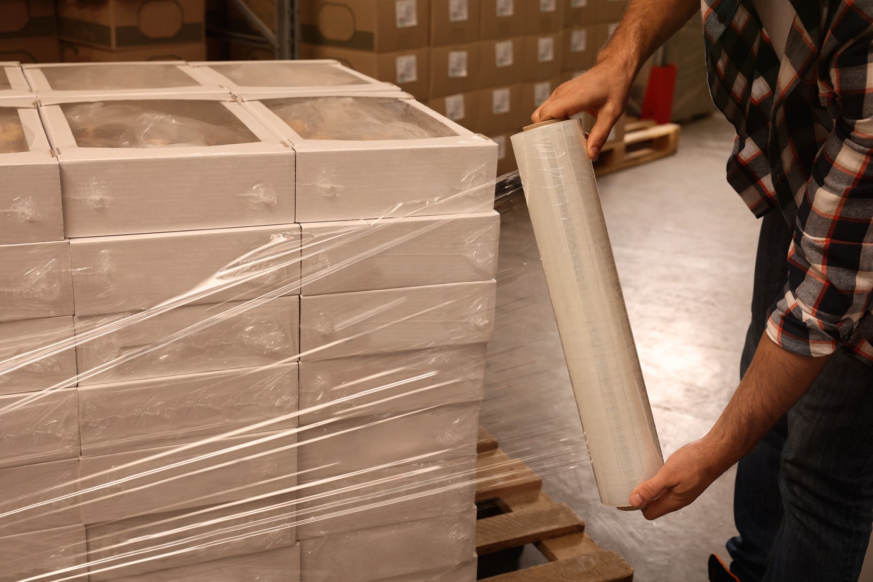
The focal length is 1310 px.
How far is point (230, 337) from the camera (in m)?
1.702
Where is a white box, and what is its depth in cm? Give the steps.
Position in the image: (166, 166)
Edge pixels: (57, 154), (293, 177)
Span in the image = √((293 − 57)² + (177 − 154)²) = 237 px
Physical span ≈ 29.9 cm
Depth = focal length × physical span / span in the image = 1310 × 29.9 / 237 = 165.3 cm
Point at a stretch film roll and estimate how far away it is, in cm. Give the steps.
Position in the image: (588, 305)
Edge pixels: (546, 122), (625, 507)
Span in the image = √((625 − 546)² + (507 − 122)²) = 393 px
Physical span ≈ 47.6 cm
Depth = focal length × physical span / span in the image = 1310 × 47.6 / 393 = 158.7 cm
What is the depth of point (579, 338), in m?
1.587
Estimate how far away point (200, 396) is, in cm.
170.5
